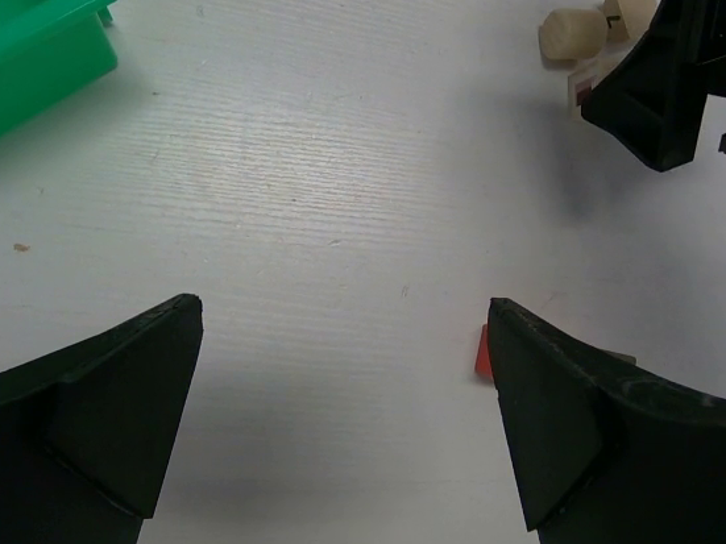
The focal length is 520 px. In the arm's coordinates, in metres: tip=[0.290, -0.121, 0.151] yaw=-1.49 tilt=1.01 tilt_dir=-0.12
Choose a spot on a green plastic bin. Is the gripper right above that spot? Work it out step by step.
Green plastic bin: at (17, 70)
Spot straight below the gripper: (277, 303)
Gap right in the image ~ -0.115 m
Gap up in the image ~ 0.096 m
Image right, in the arm's axes = (cos(yaw), sin(yaw)) = (cos(-1.49), sin(-1.49)) = (0.081, -0.997)
Image up, in the arm's axes = (-sin(yaw), cos(yaw)) = (0.997, 0.081)
Move = gap right * image right + gap up * image up = -0.115 * (0.081, -0.997) + 0.096 * (0.997, 0.081) = (0.086, 0.122) m
New position = tip + move = (0.290, -0.121) + (0.086, 0.122) = (0.376, 0.001) m
Length of the move = sqrt(0.086**2 + 0.122**2) = 0.149 m
Lined up (within 0.02 m)? 0.149 >= 0.02, so no
